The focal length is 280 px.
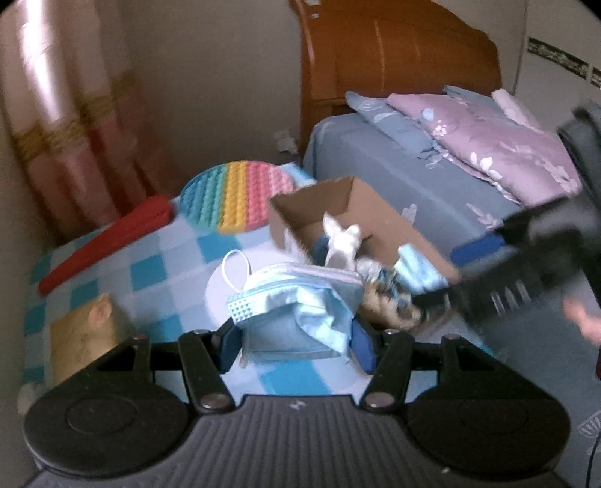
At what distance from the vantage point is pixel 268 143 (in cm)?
119.8

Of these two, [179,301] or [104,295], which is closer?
[104,295]

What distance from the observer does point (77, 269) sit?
0.334 meters

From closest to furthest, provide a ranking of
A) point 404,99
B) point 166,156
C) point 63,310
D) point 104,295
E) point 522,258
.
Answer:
point 522,258 → point 104,295 → point 63,310 → point 404,99 → point 166,156

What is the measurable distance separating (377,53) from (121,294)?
123.9 cm

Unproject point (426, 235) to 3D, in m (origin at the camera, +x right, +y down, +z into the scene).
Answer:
(0.352, -0.042, 0.710)

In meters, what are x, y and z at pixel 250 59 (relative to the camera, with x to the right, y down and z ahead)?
(-0.183, -0.747, 0.896)

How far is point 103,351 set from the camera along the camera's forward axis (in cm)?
19.9

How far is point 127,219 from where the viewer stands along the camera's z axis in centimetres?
39.2

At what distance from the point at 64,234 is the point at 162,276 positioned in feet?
1.272

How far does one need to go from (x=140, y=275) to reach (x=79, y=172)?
0.251m

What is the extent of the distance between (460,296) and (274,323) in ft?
0.347

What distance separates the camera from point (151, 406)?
1.99 inches

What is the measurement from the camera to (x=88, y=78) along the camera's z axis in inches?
13.40

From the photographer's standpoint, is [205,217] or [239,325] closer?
[239,325]

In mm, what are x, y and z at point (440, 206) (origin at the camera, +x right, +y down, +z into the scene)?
(365, -115, 645)

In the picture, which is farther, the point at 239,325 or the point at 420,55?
the point at 420,55

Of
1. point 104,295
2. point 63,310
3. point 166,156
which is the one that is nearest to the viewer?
point 104,295

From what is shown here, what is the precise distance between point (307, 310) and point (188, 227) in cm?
33.5

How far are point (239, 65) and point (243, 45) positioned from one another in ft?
0.281

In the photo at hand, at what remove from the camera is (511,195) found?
2.103 ft

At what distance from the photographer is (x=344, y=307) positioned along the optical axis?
0.131m

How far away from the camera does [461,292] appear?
0.141 meters
